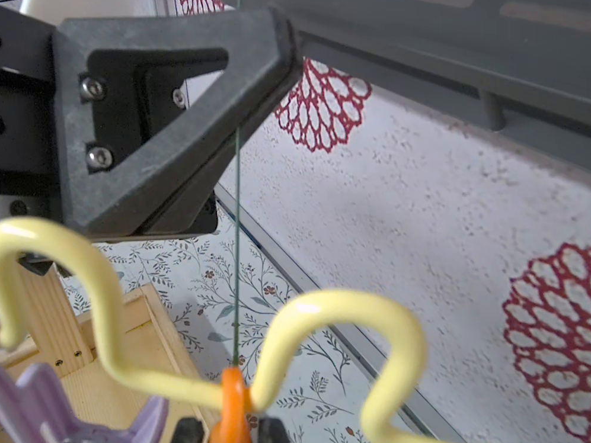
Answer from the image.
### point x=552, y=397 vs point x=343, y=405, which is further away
point x=343, y=405

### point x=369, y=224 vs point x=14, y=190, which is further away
point x=369, y=224

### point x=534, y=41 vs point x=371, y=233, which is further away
point x=371, y=233

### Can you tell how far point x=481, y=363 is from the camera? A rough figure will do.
~41 centimetres

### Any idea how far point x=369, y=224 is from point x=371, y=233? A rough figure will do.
~1 centimetre

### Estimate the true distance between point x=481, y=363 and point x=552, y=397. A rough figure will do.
~6 centimetres

